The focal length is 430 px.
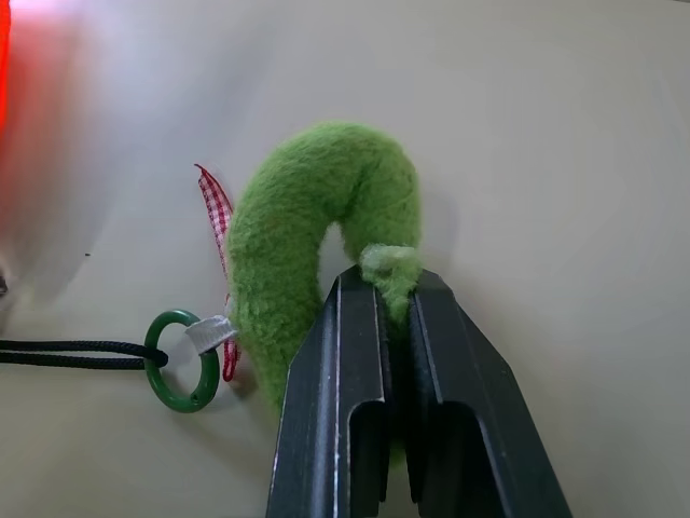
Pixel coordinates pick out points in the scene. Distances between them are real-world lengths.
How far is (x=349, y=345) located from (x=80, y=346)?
0.085m

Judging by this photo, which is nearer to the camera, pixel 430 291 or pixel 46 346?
pixel 430 291

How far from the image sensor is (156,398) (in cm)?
10.5

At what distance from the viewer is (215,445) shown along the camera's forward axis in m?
0.100

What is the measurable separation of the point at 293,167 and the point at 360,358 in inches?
1.77

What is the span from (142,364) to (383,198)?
0.239 ft

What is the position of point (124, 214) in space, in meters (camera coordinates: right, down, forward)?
(-0.070, -0.014, 0.138)

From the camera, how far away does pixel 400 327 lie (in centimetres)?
7.8

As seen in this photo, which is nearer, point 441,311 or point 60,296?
point 441,311

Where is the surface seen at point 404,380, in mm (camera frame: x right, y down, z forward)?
(11, 21, 72)

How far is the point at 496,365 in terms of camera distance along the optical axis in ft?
0.213

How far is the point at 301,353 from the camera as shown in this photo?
7.1 centimetres

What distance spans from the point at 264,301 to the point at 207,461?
0.140 feet

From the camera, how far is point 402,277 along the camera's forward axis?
0.083m

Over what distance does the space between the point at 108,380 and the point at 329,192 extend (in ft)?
0.245

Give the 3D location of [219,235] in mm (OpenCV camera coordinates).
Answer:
(-35, -6, 124)

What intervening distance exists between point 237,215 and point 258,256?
0.037ft

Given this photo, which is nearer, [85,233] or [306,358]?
[306,358]

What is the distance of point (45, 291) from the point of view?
12.8 cm

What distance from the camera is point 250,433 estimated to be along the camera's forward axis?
0.100m

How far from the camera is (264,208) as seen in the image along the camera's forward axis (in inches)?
3.50
